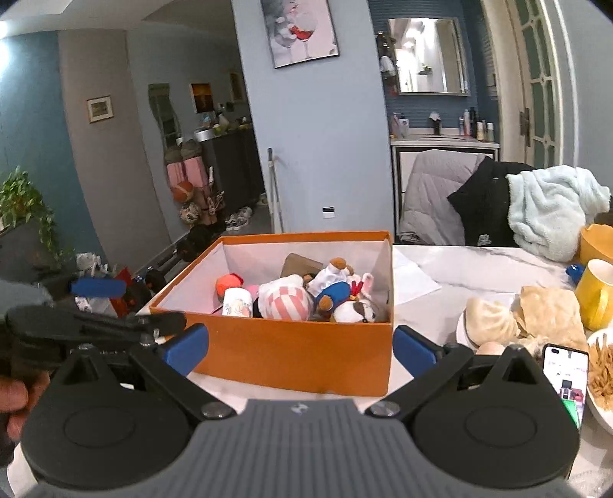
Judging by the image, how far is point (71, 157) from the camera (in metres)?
1.512

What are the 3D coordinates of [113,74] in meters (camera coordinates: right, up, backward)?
(-1.637, 1.596, -1.694)

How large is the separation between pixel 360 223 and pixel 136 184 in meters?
1.946

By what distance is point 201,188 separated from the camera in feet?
8.979

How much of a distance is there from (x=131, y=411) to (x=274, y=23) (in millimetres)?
2088

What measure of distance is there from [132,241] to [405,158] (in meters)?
2.269

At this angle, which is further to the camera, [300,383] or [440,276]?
[440,276]

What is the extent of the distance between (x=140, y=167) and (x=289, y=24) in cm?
175.8

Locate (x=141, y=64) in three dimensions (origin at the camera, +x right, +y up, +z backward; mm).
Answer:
(-1538, 1857, -1953)

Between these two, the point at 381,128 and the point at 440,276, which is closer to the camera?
the point at 440,276

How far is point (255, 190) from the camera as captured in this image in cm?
353.5

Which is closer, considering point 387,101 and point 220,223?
point 387,101

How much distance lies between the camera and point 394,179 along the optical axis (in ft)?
5.968

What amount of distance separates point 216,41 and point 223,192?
2233mm

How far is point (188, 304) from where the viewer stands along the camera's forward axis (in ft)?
1.322

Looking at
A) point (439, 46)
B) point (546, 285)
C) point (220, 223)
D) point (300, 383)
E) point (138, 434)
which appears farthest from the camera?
point (220, 223)

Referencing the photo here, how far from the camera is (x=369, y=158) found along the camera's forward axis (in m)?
1.759

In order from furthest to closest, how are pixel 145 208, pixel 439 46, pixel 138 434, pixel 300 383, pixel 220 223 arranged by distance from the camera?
pixel 220 223 → pixel 145 208 → pixel 439 46 → pixel 300 383 → pixel 138 434

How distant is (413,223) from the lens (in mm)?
927

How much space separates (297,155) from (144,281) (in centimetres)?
152.7

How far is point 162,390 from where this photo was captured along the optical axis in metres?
0.063

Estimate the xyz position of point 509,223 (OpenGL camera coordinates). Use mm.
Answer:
(498, 83, -556)

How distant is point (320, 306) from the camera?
0.316 m
